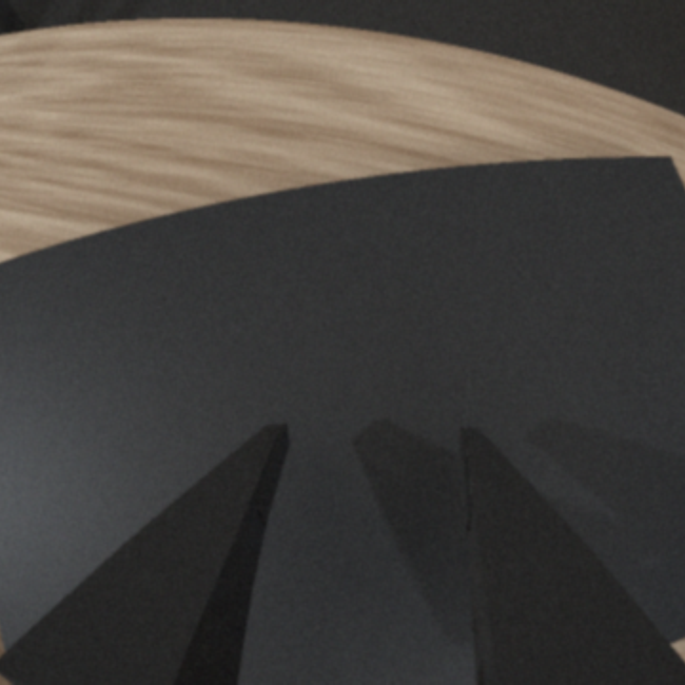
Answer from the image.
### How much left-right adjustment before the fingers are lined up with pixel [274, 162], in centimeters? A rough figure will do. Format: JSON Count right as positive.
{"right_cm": -4}

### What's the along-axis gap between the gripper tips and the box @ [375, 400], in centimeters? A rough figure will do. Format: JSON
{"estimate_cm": 2}

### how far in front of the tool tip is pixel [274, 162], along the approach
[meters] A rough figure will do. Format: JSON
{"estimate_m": 0.10}

